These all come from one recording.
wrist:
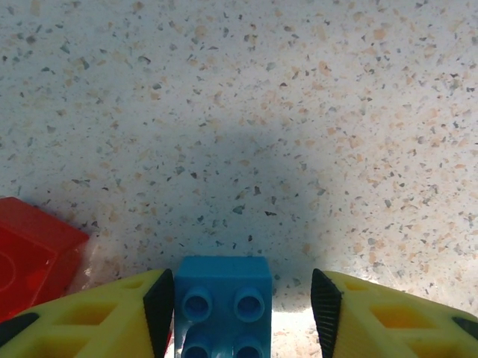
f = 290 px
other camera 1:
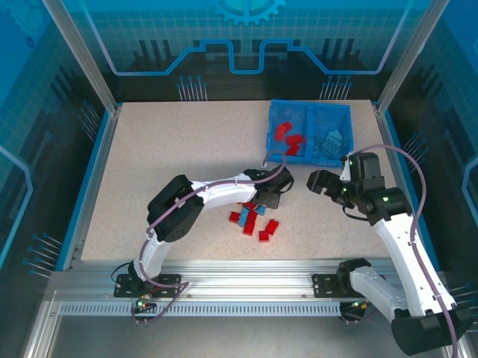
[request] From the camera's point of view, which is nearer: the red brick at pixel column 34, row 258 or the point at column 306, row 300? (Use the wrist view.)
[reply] the red brick at pixel column 34, row 258
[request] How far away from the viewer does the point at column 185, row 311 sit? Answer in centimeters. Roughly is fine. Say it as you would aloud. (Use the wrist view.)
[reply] nine centimetres
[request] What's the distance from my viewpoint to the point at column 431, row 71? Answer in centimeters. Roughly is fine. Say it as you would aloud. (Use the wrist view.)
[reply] eleven centimetres
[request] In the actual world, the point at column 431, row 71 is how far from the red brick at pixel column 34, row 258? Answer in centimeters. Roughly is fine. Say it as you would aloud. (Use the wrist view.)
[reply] fifteen centimetres
